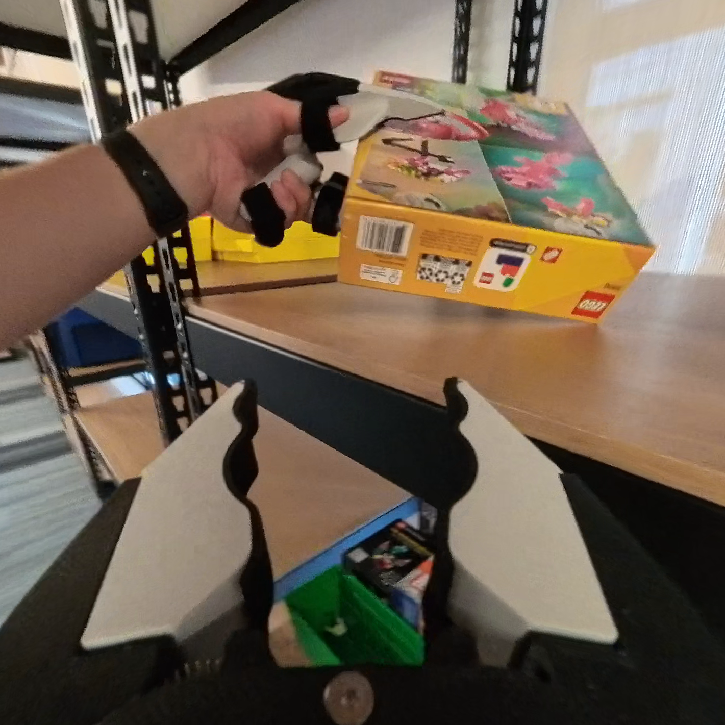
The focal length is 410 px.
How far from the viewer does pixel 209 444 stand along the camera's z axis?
98 millimetres

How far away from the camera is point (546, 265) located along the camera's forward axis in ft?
0.883

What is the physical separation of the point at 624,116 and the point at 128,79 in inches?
24.86

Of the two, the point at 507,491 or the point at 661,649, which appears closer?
the point at 661,649

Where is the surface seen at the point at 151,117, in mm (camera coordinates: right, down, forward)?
(-136, -152, 284)

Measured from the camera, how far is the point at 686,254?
1.972ft

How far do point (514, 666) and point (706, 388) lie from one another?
0.566 ft

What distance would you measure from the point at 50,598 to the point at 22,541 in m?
2.384

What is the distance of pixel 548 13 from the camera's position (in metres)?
0.692

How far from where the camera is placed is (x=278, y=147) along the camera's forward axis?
0.331 metres

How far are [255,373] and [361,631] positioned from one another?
492 mm

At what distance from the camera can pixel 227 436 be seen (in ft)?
0.329

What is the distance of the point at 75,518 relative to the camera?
6.209 ft

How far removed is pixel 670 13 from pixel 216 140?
2.080ft

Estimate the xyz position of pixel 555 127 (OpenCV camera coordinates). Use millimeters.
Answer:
(167, -199, 393)

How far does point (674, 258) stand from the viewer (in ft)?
2.007

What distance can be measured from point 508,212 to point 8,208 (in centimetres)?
29.0

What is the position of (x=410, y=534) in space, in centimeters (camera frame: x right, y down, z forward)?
(8.0, 29.5, 65.8)

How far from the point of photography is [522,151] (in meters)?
0.346
